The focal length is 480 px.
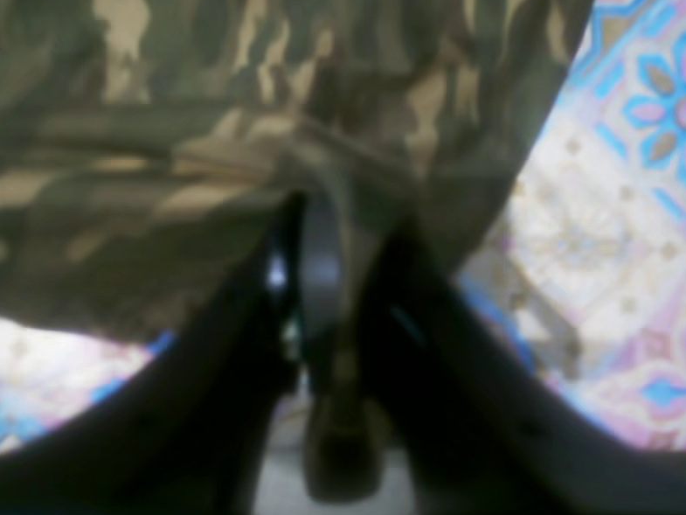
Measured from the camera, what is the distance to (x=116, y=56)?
0.643 ft

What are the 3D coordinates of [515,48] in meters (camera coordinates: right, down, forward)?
(0.073, -0.089, 0.204)

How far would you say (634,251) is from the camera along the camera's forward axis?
23.1cm

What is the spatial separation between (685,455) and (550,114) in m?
0.175

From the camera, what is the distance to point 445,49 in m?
0.201

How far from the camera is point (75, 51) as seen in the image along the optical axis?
0.194 m

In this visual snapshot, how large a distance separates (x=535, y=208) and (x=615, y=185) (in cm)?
4.2

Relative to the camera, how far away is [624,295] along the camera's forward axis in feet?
0.755

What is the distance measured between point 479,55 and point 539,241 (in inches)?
3.49

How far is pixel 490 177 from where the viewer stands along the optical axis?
20.8cm

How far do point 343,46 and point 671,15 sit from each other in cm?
16.8

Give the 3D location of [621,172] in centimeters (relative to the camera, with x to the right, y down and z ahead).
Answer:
(13.3, -4.1, 23.0)

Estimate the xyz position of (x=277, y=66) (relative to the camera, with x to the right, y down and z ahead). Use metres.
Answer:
(-0.027, -0.079, 0.197)

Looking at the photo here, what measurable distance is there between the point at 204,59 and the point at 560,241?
0.179 metres

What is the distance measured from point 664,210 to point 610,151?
3.9cm

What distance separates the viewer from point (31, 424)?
0.650 feet

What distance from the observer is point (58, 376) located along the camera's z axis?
190 mm

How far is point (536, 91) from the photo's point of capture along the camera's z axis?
0.704 ft
